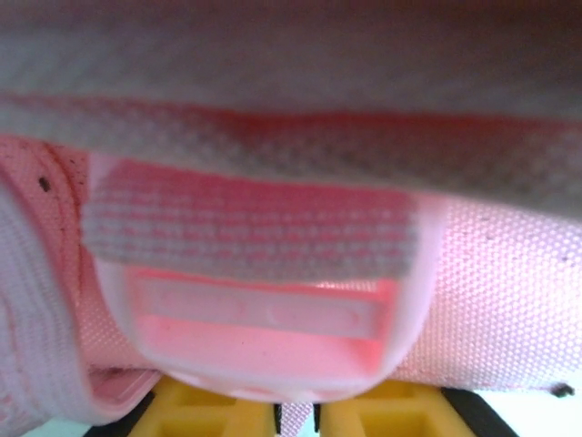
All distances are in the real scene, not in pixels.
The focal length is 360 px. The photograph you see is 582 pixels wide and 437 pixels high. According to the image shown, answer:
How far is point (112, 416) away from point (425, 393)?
0.052m

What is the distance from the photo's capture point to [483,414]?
2.18 inches

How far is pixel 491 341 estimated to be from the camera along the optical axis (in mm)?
61

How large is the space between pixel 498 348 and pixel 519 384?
0.40 inches

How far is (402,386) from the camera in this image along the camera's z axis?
6.5 centimetres

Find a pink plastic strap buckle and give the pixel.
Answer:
[265,338]

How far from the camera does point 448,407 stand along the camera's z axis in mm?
58

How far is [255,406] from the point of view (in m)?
0.061

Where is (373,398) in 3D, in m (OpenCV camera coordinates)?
(0.014, 0.031, 0.060)

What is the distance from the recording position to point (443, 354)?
6.2cm

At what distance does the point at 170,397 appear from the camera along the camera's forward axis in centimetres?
6.2

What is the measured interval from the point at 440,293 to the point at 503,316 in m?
0.012

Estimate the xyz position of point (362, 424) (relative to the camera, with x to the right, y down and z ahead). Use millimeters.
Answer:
(11, 33, 56)

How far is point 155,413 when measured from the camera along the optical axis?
5.7cm
